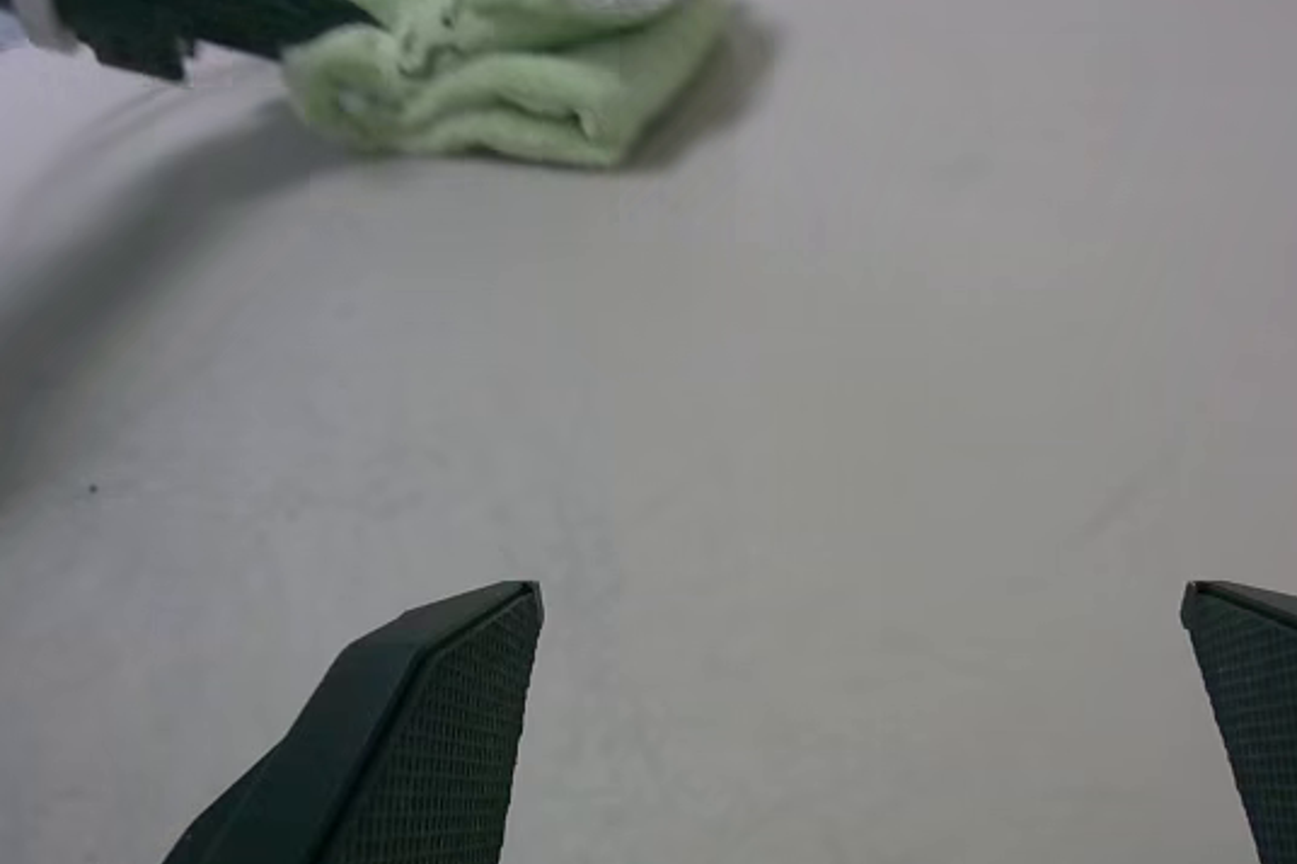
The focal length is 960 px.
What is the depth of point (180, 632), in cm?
23.3
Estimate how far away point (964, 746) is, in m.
0.180
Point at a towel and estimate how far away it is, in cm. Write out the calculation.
Location: (499, 54)
Opposite edges: (291, 49), (715, 49)
Span in pixels = 715 - 291 = 424 px
Actual span ≈ 15.8 cm
Depth = focal length · actual span / span in pixels = 960 · 15.8 / 424 = 35.8 cm
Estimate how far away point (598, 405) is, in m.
0.256
